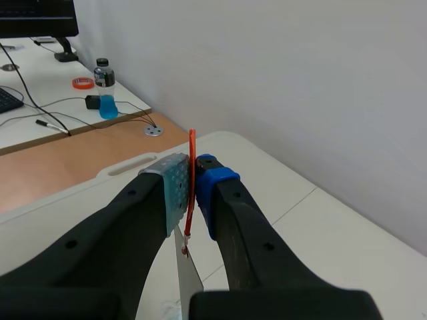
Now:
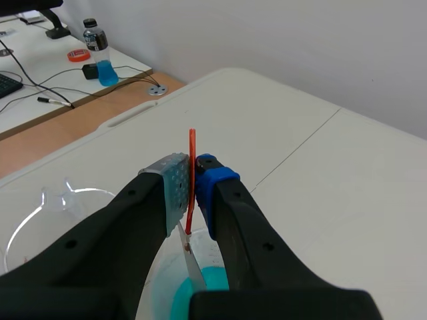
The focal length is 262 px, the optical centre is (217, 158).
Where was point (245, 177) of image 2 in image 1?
hidden
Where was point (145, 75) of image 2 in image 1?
[144, 113]
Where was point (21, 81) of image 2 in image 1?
[22, 99]
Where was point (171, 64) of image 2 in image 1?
[170, 108]
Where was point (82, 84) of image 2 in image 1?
[82, 113]
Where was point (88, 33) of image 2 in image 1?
[98, 70]
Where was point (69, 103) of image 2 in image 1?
[67, 130]
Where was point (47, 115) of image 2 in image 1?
[42, 139]
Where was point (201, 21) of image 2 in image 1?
[205, 80]
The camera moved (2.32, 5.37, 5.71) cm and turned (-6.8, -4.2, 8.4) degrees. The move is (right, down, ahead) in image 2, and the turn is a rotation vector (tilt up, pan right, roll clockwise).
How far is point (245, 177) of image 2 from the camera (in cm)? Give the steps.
Match in image 1: hidden, so can't triangulate
Depth by eye ~ 37.1 cm
